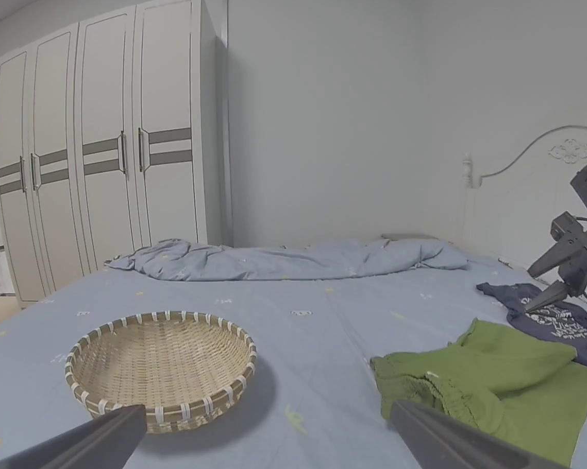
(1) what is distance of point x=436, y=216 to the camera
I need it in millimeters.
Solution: 1883 millimeters
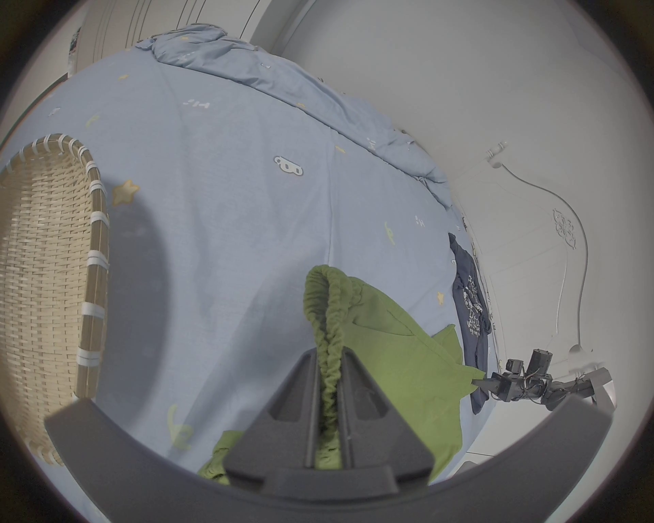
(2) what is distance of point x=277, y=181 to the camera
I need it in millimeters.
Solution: 238 millimeters
